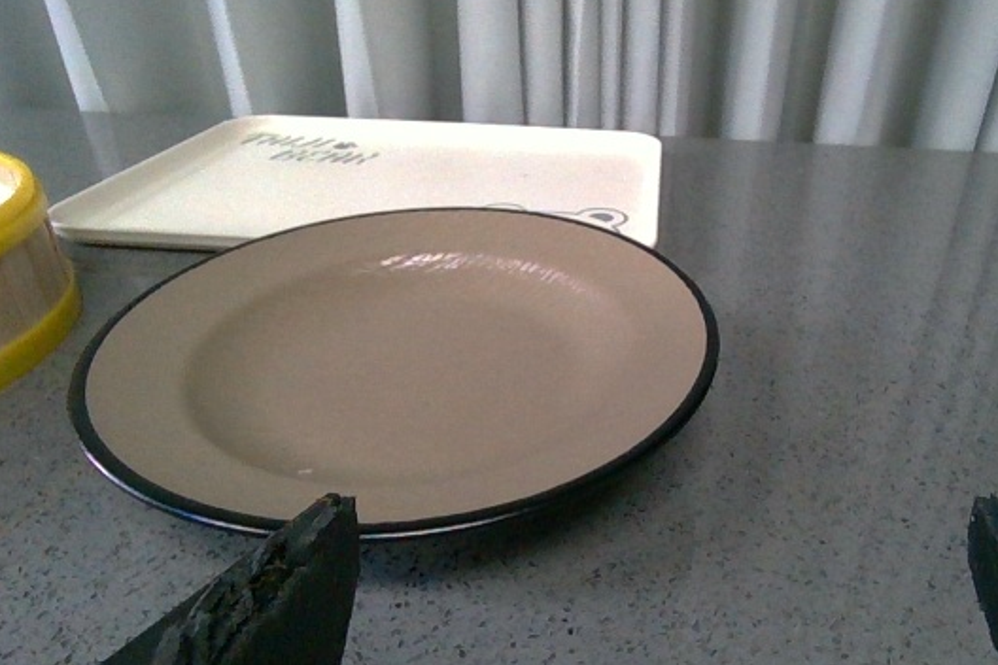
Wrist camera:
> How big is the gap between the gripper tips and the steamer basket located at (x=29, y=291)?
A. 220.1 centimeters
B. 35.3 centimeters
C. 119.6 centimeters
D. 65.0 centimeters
B
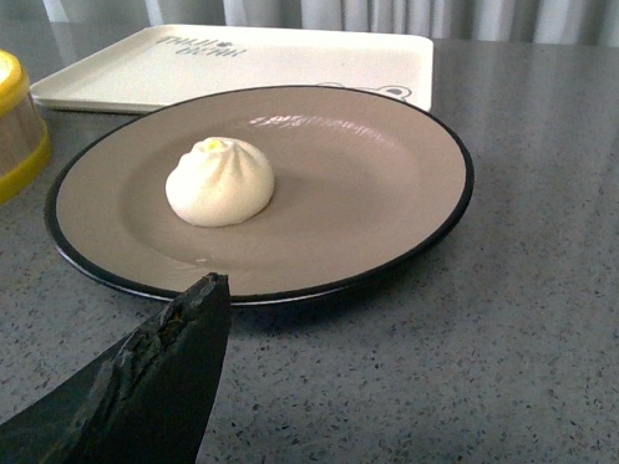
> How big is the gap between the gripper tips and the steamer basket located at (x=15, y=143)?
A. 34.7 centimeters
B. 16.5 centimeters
A
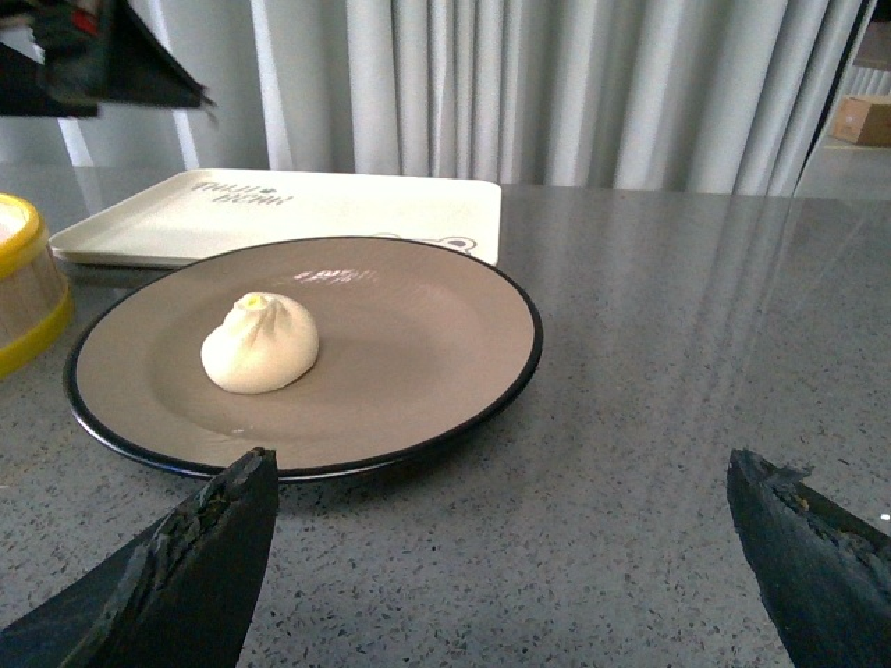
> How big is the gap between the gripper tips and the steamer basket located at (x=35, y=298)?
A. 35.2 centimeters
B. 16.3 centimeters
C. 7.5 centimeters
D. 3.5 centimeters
A
